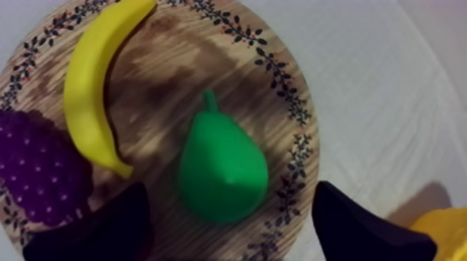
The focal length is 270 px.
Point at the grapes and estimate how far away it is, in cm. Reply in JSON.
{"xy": [38, 170], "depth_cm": 14.2}
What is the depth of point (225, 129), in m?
0.17
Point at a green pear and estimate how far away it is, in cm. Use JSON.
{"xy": [222, 170], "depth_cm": 16.2}
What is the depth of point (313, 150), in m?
0.22
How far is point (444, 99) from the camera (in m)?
0.29
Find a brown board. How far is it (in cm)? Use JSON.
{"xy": [174, 63], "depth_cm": 21.5}
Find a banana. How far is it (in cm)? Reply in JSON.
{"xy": [93, 84], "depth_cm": 17.4}
